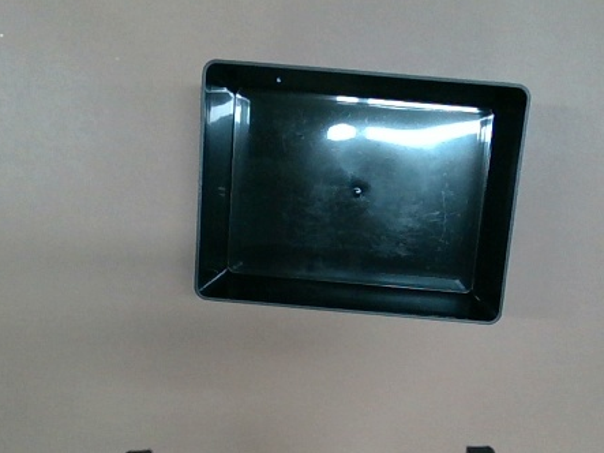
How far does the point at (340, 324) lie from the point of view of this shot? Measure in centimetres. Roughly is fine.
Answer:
65 centimetres.
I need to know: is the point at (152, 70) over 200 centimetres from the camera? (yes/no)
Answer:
No.
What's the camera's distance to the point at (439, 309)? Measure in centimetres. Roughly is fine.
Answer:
58 centimetres.
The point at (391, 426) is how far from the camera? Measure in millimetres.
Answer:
658 millimetres.
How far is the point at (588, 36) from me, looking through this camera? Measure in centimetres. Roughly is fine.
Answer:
59 centimetres.
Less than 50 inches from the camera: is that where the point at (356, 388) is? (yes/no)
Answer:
Yes.
